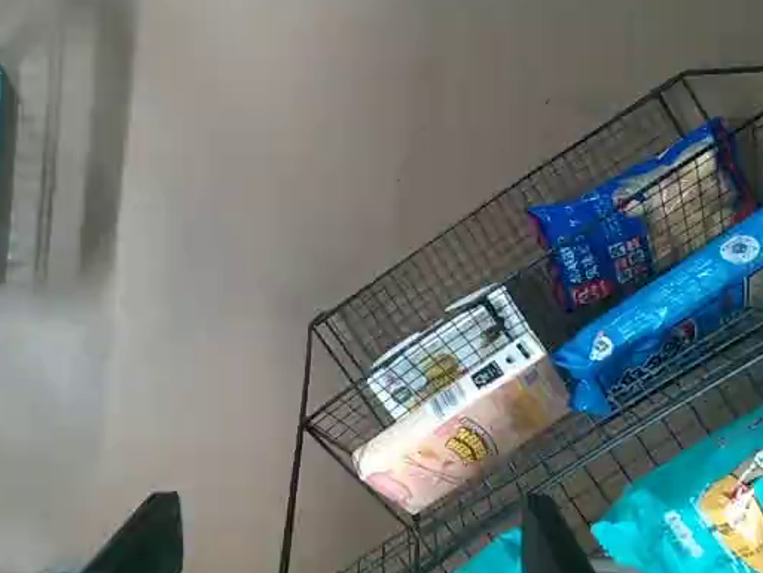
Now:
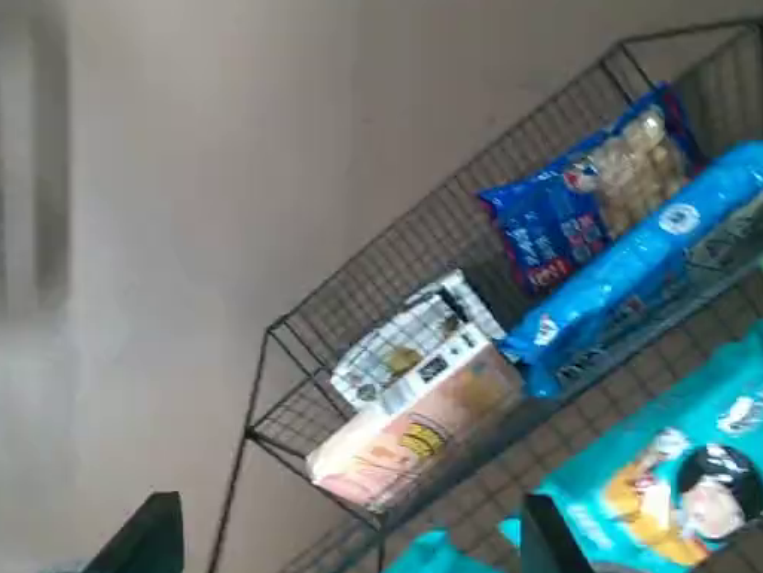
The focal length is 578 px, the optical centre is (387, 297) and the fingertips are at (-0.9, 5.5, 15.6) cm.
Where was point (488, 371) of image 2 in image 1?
[539, 382]
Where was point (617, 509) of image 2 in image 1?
[714, 519]
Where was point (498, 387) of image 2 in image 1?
[546, 399]
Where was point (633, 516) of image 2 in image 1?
[728, 527]
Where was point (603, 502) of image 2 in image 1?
[699, 511]
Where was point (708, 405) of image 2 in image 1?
out of view
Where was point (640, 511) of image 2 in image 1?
[735, 522]
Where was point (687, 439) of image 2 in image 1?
out of view
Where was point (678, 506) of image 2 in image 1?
out of view
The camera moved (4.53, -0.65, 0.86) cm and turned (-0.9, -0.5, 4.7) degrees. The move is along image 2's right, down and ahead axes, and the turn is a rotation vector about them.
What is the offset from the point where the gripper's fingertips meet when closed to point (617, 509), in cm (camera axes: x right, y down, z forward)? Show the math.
Match in image 1: (714, 519)
Lens distortion: small
Corrected for the turn = (714, 519) rotated by (0.9, 0.5, -4.7) degrees = (736, 482)
Disparity in x = 736 - 617 = 119 px
Pixels from centre = 736 - 387 = 349 px
Depth = (focal length * move right - pixels from centre * move ahead) / disparity = (578 * 4.53 - 349 * 0.86) / 119 = (2618.34 - 300.14) / 119 = 2318.2 / 119 = 19.5 cm
Right of the camera = (x - centre x) * depth / focal length = (617 - 387) * 19.5 / 578 = 7.8 cm
Down from the camera = (y - centre y) * depth / focal length = (509 - 297) * 19.5 / 578 = 7.2 cm
From the fingertips = (right, down, depth) - fingertips = (7.8, 7.2, 19.5) - (-0.9, 5.5, 15.6) = (8.7, 1.7, 3.9) cm
Between the fingers? no
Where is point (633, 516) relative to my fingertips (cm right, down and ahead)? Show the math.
Match in image 1: (728, 527)
Lens distortion: small
Corrected for the turn = (728, 527) rotated by (0.9, 0.5, -4.7) degrees = (750, 489)
Disparity in x = 750 - 633 = 117 px
Pixels from centre = 750 - 387 = 363 px
Depth = (focal length * move right - pixels from centre * move ahead) / disparity = (578 * 4.53 - 363 * 0.86) / 117 = (2618.34 - 312.18) / 117 = 2306.16 / 117 = 19.7 cm
Right of the camera ≈ 8.5 cm
Down from the camera ≈ 7.6 cm
From the fingertips = (right, down, depth) - fingertips = (8.5, 7.6, 19.7) - (-0.9, 5.5, 15.6) = (9.4, 2.1, 4.1) cm
Between the fingers? no
